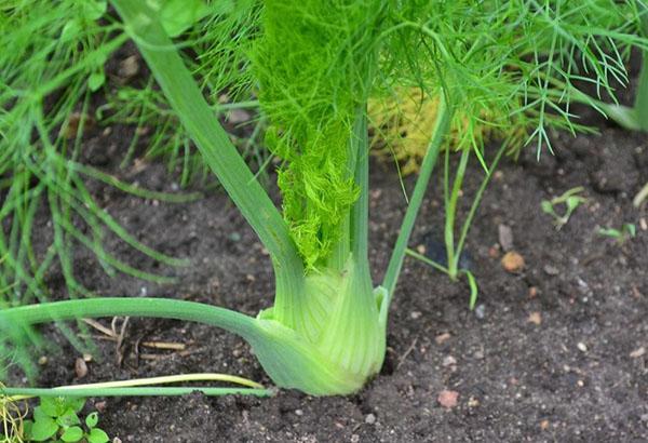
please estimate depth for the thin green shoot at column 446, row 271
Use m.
0.889m
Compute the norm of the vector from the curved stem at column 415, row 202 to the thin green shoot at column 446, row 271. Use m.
0.111m
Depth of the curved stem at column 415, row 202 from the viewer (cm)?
78.9cm
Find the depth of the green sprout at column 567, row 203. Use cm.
92.8cm
